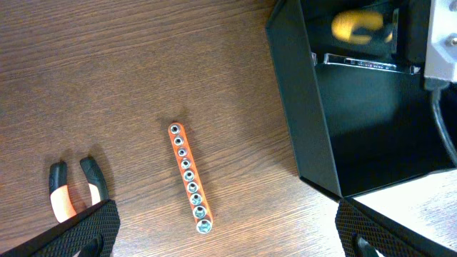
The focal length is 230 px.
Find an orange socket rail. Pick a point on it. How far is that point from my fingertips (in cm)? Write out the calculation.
Where the fingertips would meet: pixel (226, 210), depth ~ 9.5 cm
Orange socket rail: pixel (176, 132), depth ~ 24.1 cm
Ahead = object depth - fingertip depth = 24.1 - 9.5 = 14.6 cm
Right of the fingertips ~ -5.4 cm
Down from the fingertips ~ -3.0 cm
Straight-line distance = sqrt(ahead**2 + right**2 + down**2) = sqrt(14.6**2 + (-5.4)**2 + (-3.0)**2) = 15.9 cm
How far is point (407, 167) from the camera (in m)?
0.22
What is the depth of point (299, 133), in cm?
24.2
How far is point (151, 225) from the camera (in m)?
0.26
